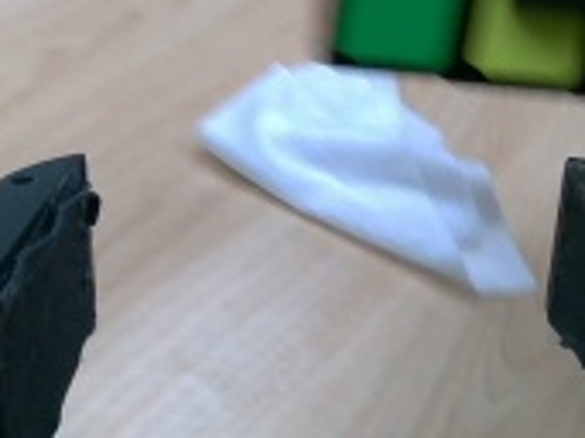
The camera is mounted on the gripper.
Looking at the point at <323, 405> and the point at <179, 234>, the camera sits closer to the point at <323, 405>.
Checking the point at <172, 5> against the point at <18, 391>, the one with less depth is the point at <18, 391>.
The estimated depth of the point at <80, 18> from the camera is 13.4in.
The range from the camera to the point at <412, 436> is 8.7in.
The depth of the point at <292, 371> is 9.0in.
